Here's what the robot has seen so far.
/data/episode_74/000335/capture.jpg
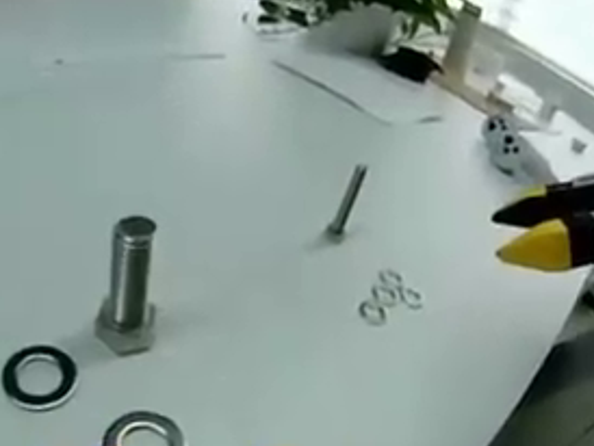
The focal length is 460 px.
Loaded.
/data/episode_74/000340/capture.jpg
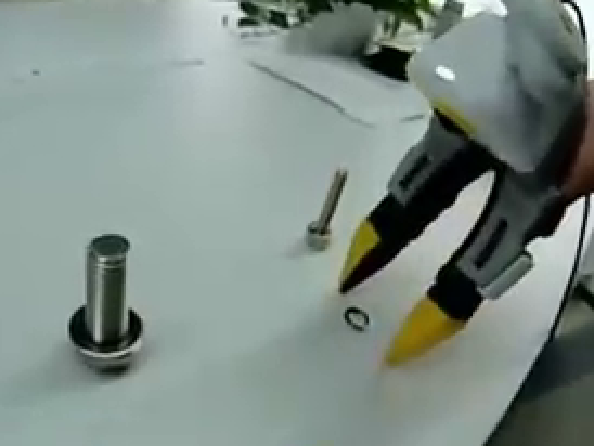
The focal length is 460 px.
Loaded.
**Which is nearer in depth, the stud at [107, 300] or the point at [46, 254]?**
the stud at [107, 300]

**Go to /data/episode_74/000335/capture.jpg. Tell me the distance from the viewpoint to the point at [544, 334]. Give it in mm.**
339 millimetres

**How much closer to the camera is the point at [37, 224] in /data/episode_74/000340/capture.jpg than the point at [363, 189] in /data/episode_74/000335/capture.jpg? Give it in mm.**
158 millimetres

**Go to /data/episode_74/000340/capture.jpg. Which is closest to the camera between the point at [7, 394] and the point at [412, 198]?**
the point at [7, 394]

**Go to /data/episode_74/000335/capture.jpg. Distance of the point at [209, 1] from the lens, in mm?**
1111 millimetres

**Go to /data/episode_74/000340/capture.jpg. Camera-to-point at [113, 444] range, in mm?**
170 millimetres

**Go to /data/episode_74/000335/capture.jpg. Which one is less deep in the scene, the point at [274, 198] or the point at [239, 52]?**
the point at [274, 198]

